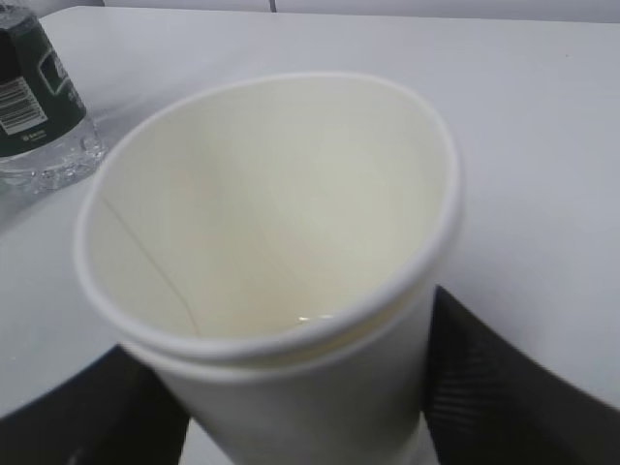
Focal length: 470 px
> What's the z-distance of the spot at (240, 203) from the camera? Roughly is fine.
I'd estimate 0.13 meters.
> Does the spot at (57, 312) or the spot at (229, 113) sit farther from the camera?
The spot at (57, 312) lies farther out.
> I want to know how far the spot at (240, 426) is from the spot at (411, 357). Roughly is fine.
Looks like 0.03 meters.
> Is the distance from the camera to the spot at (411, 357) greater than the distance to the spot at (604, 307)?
No
